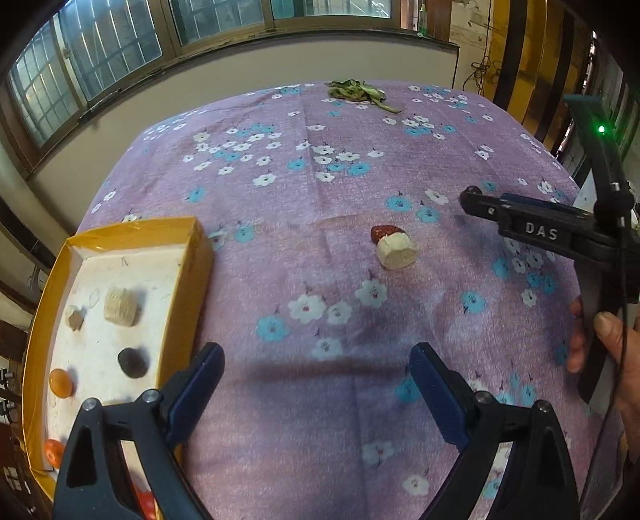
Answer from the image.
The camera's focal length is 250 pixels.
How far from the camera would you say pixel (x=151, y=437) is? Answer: 0.046 metres
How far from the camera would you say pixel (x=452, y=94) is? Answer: 0.392 metres
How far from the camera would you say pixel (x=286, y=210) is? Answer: 0.225 metres
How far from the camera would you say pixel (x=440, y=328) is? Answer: 0.158 metres
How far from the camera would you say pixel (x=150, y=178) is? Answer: 0.286 metres
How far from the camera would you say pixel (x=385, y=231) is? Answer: 0.190 metres
